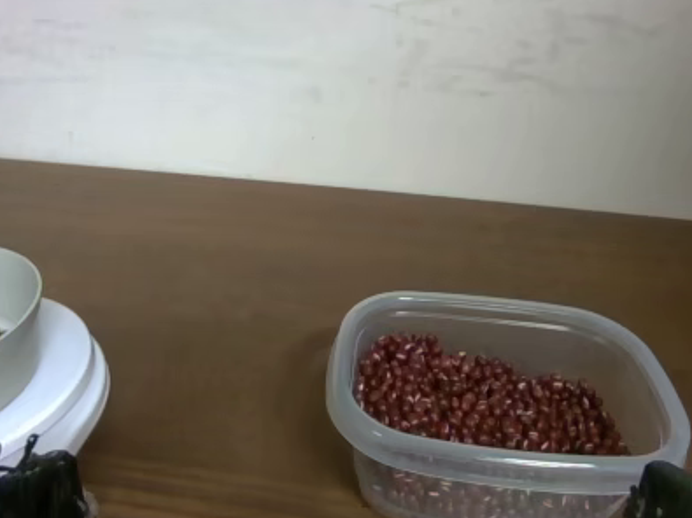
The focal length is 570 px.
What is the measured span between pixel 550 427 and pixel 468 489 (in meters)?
0.068

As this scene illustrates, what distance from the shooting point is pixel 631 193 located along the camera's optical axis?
0.607 metres

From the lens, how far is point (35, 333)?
286 mm

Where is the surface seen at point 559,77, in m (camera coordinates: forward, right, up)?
(0.556, 0.210, 0.178)

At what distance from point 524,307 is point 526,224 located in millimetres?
287

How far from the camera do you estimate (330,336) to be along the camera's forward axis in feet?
1.319

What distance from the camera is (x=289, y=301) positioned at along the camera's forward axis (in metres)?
0.437

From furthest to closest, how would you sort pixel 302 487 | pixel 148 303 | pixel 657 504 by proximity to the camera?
pixel 148 303 → pixel 302 487 → pixel 657 504

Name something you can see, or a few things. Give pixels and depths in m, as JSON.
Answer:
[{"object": "white wall", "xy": [335, 51], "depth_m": 0.562}, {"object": "tub", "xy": [508, 478], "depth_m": 0.221}]

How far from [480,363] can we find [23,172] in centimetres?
53.7

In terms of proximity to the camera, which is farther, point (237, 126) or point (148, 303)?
point (237, 126)

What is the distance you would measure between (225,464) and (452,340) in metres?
0.141

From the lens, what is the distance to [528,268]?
19.73 inches

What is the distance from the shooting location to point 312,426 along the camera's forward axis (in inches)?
12.93

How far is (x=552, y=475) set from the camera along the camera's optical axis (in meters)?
0.219

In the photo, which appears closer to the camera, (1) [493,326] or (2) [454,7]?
(1) [493,326]

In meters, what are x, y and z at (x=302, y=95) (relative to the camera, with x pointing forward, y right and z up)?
(0.586, -0.044, 0.166)

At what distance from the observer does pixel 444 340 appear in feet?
1.044
